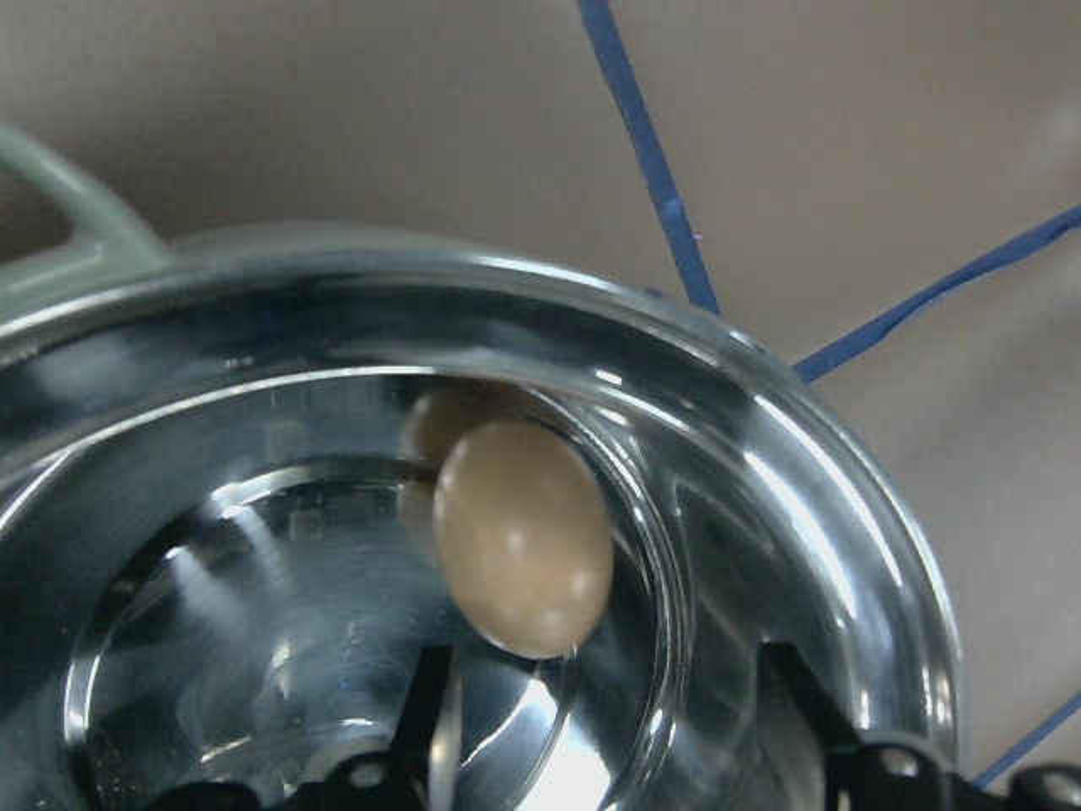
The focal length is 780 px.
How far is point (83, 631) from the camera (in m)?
0.198
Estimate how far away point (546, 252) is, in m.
0.251
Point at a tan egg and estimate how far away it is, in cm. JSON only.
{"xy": [524, 533], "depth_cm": 18.0}
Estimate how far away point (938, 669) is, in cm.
18.8
